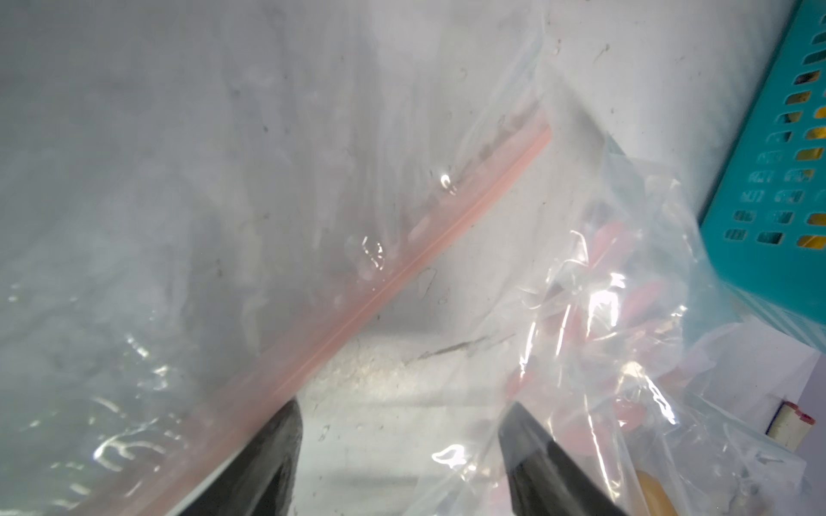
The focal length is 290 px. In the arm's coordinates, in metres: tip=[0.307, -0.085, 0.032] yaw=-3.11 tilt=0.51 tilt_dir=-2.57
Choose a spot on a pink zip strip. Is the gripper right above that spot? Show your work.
Pink zip strip: pixel (402, 272)
Going straight down, the gripper lands at: (389, 388)
Gap right in the picture ≈ 0.005 m
Gap up in the picture ≈ 0.043 m
Picture right, in the arm's axes = (cos(yaw), sin(yaw)) = (cos(-3.11), sin(-3.11)) = (-1.000, -0.032)
Picture up, in the arm's axes = (-sin(yaw), cos(yaw)) = (0.032, -1.000)
Move = gap right · picture right + gap up · picture up = 0.005 · (-1.000, -0.032) + 0.043 · (0.032, -1.000) = (-0.004, -0.043) m
New position = tip + move = (0.307, -0.085) + (-0.004, -0.043) = (0.303, -0.128) m
Length of the move = √((-0.004)² + (-0.043)²) = 0.043 m
Lined up (within 0.02 m)? 0.043 ≥ 0.02, so no
